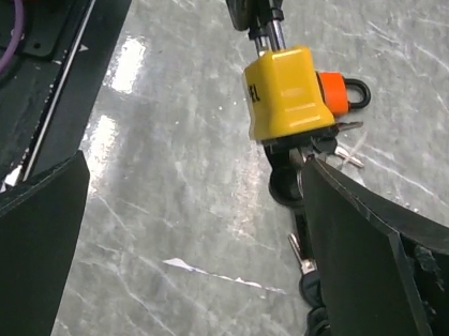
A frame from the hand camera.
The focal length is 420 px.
Along the gripper's axis, how far is the key seen at (311, 292) ahead of the jaws?
around 1.3 inches

How far is the key seen at (311, 292) displaced sideways from the gripper fingers?
3.7 inches to the right

